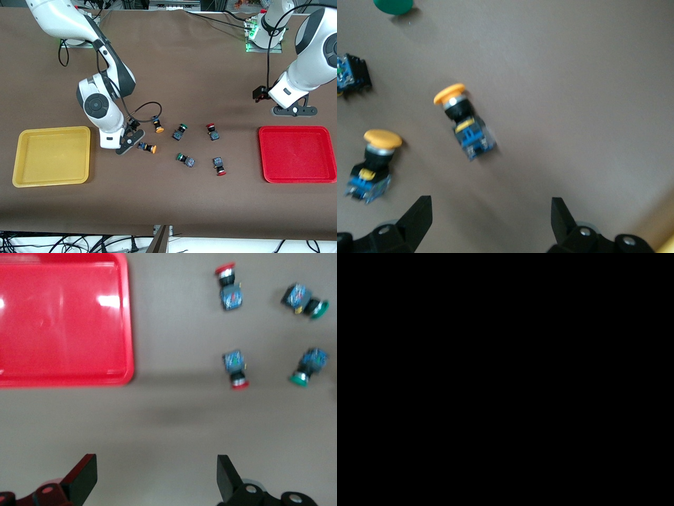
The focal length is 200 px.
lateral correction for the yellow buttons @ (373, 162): left
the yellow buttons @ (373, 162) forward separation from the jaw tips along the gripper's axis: 6.6 centimeters
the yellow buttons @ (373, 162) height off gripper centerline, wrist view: up 1.2 centimeters
